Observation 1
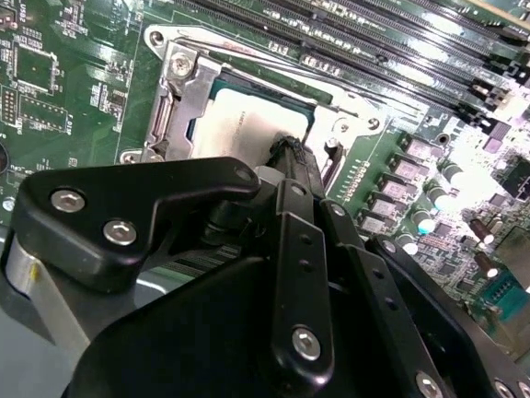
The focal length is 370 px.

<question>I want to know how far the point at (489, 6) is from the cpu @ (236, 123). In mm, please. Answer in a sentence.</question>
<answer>The estimated distance from the cpu @ (236, 123) to the point at (489, 6) is 104 millimeters.</answer>
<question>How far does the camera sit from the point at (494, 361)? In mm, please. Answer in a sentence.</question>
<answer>The photo places the point at (494, 361) at a depth of 88 millimeters.</answer>
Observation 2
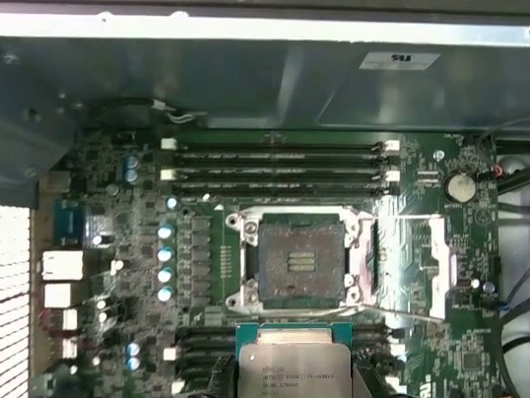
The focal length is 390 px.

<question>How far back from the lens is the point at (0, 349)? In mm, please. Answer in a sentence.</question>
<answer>The photo places the point at (0, 349) at a depth of 196 millimeters.</answer>
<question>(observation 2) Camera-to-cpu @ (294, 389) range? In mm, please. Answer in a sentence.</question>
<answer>The cpu @ (294, 389) lies at roughly 144 millimeters from the camera.</answer>
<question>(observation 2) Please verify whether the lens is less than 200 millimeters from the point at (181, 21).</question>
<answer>yes</answer>
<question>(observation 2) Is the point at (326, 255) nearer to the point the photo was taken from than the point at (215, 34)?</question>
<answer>no</answer>
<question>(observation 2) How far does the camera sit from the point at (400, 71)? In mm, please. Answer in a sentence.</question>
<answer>The point at (400, 71) appears at a camera distance of 179 millimeters.</answer>
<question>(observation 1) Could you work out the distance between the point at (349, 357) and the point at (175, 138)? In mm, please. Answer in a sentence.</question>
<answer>The segment joining the point at (349, 357) and the point at (175, 138) has a length of 114 millimeters.</answer>
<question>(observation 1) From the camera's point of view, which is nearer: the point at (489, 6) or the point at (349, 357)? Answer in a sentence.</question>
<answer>For the point at (489, 6) versus the point at (349, 357), closer to the camera is the point at (349, 357).</answer>
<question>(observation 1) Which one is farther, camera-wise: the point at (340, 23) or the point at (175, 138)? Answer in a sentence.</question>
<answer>Measured from the camera, the farther of the point at (340, 23) and the point at (175, 138) is the point at (175, 138).</answer>
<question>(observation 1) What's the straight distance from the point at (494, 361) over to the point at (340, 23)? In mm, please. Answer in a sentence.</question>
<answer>The segment joining the point at (494, 361) and the point at (340, 23) has a length of 118 millimeters.</answer>
